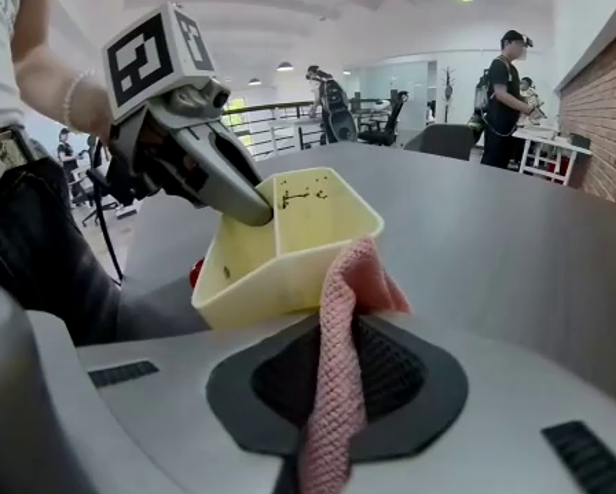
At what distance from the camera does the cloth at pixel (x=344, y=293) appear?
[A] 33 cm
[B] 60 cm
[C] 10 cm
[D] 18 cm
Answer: C
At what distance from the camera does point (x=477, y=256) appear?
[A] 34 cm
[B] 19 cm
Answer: B
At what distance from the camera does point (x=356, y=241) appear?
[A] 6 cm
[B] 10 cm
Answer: B
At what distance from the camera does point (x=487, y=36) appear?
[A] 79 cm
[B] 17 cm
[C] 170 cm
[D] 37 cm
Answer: C
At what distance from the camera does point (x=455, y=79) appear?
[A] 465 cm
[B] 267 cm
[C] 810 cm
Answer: B
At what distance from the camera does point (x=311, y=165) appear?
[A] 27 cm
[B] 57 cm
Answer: B
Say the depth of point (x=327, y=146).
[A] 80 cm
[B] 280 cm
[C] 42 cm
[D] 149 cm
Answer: A
